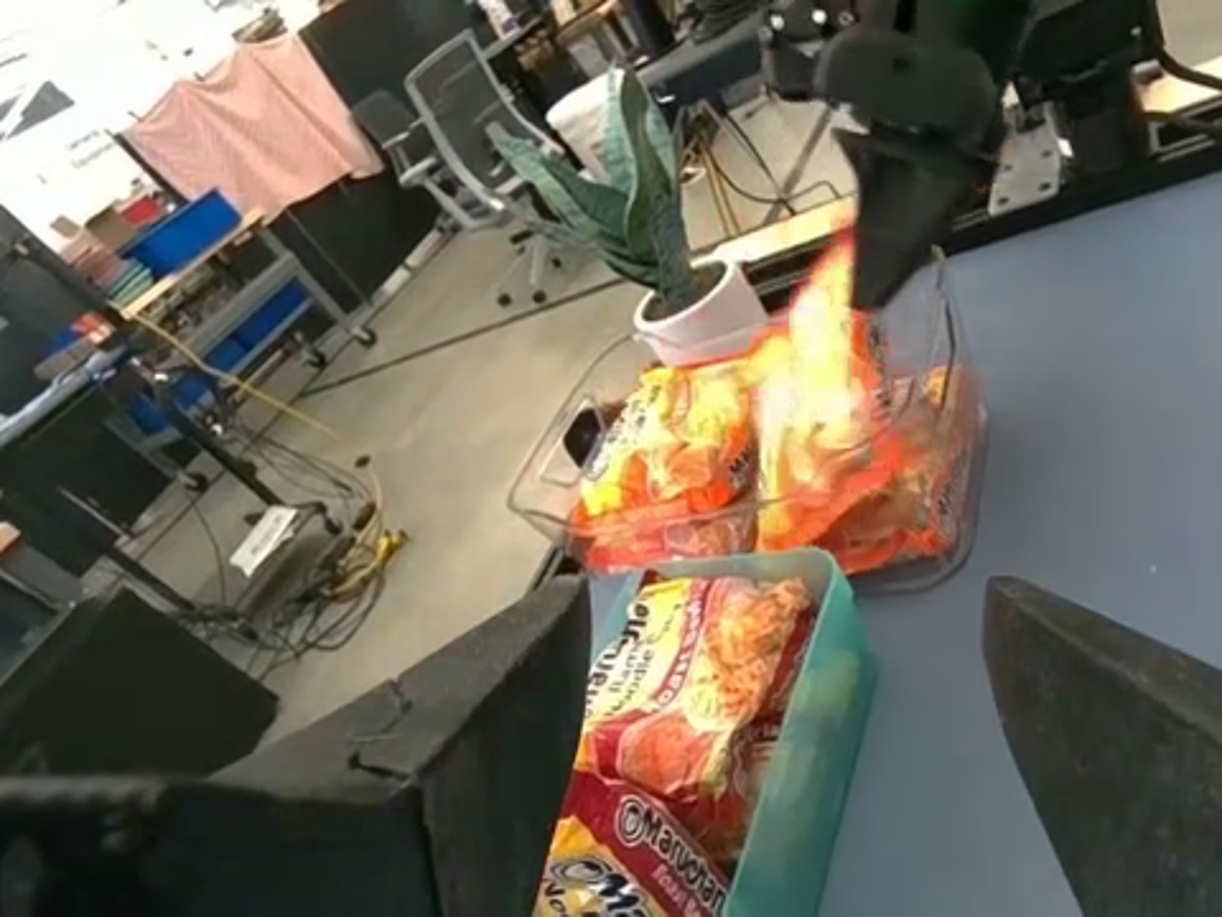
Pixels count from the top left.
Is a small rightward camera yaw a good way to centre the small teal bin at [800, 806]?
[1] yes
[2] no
1
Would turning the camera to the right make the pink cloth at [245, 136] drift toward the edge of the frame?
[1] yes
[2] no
1
